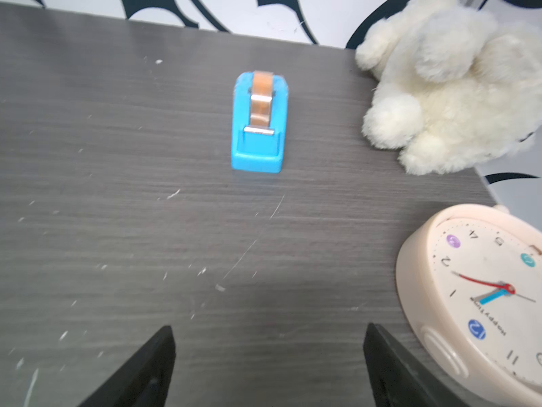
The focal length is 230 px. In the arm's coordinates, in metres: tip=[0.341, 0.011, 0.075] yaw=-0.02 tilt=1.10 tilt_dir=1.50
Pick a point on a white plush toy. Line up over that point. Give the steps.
White plush toy: at (455, 88)
Where the gripper would land: (269, 353)
Offset right in the image ≈ 0.158 m
Offset up in the image ≈ 0.183 m
Image right, in the arm's axes = (cos(yaw), sin(yaw)) = (cos(-0.02), sin(-0.02)) = (1.000, -0.020)
Image up, in the arm's axes = (-sin(yaw), cos(yaw)) = (0.020, 1.000)
Move = offset right · image right + offset up · image up = 0.158 · (1.000, -0.020) + 0.183 · (0.020, 1.000) = (0.162, 0.180) m
Target = tip + move = (0.341, 0.011) + (0.162, 0.180) = (0.503, 0.191) m
Length of the move = √(0.162² + 0.180²) = 0.242 m
Lined up before the move (within 0.02 m)? 0.242 ≥ 0.02, so no
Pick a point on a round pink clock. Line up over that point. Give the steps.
Round pink clock: at (504, 299)
Where the gripper would land: (269, 353)
Offset right in the image ≈ 0.152 m
Offset up in the image ≈ 0.026 m
Image right, in the arm's axes = (cos(yaw), sin(yaw)) = (cos(-0.02), sin(-0.02)) = (1.000, -0.020)
Image up, in the arm's axes = (-sin(yaw), cos(yaw)) = (0.020, 1.000)
Move = offset right · image right + offset up · image up = 0.152 · (1.000, -0.020) + 0.026 · (0.020, 1.000) = (0.153, 0.023) m
Target = tip + move = (0.341, 0.011) + (0.153, 0.023) = (0.494, 0.034) m
Length of the move = √(0.153² + 0.023²) = 0.155 m
Lined up before the move (within 0.02 m)? 0.155 ≥ 0.02, so no
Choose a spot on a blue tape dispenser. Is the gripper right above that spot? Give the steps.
Blue tape dispenser: at (259, 123)
Where the gripper would land: (269, 353)
Offset right in the image ≈ -0.015 m
Offset up in the image ≈ 0.172 m
Image right, in the arm's axes = (cos(yaw), sin(yaw)) = (cos(-0.02), sin(-0.02)) = (1.000, -0.020)
Image up, in the arm's axes = (-sin(yaw), cos(yaw)) = (0.020, 1.000)
Move = offset right · image right + offset up · image up = -0.015 · (1.000, -0.020) + 0.172 · (0.020, 1.000) = (-0.012, 0.172) m
Target = tip + move = (0.341, 0.011) + (-0.012, 0.172) = (0.329, 0.183) m
Length of the move = √((-0.012)² + 0.172²) = 0.172 m
Lined up (within 0.02 m)? 0.172 ≥ 0.02, so no
